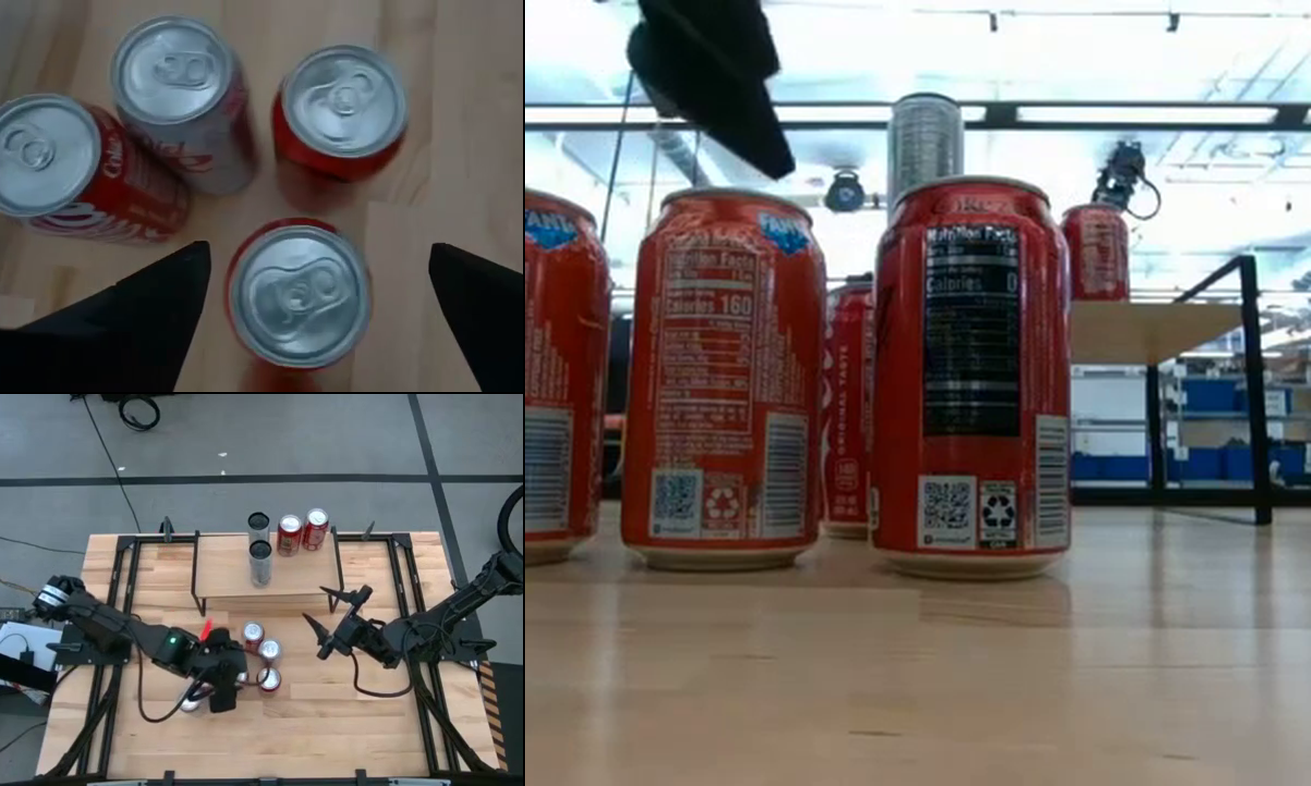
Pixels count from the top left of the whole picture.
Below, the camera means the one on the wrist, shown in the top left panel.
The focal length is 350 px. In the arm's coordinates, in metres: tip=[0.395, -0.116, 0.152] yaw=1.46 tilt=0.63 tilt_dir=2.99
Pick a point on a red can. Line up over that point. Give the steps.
Red can: pixel (298, 293)
Where the gripper would land: (312, 271)
Offset right in the image ≈ -0.006 m
Offset up in the image ≈ -0.009 m
Image right, in the arm's axes = (cos(yaw), sin(yaw)) = (cos(1.46), sin(1.46)) = (0.111, 0.994)
Image up, in the arm's axes = (-sin(yaw), cos(yaw)) = (-0.994, 0.111)
Move = offset right * image right + offset up * image up = -0.006 * (0.111, 0.994) + (-0.009) * (-0.994, 0.111) = (0.008, -0.007) m
New position = tip + move = (0.395, -0.116) + (0.008, -0.007) = (0.403, -0.123) m
Length of the move = sqrt(0.008^2 + (-0.007)^2) = 0.011 m
Already lined up (within 0.02 m)? 0.011 < 0.02, so yes
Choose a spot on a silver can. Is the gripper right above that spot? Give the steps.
Silver can: pixel (182, 99)
Where the gripper would land: (312, 271)
Offset right in the image ≈ -0.059 m
Offset up in the image ≈ 0.076 m
Image right, in the arm's axes = (cos(yaw), sin(yaw)) = (cos(1.46), sin(1.46)) = (0.111, 0.994)
Image up, in the arm's axes = (-sin(yaw), cos(yaw)) = (-0.994, 0.111)
Move = offset right * image right + offset up * image up = -0.059 * (0.111, 0.994) + 0.076 * (-0.994, 0.111) = (-0.082, -0.050) m
New position = tip + move = (0.395, -0.116) + (-0.082, -0.050) = (0.313, -0.166) m
Length of the move = sqrt((-0.082)^2 + (-0.050)^2) = 0.096 m
Lined up (within 0.02 m)? 0.096 >= 0.02, so no
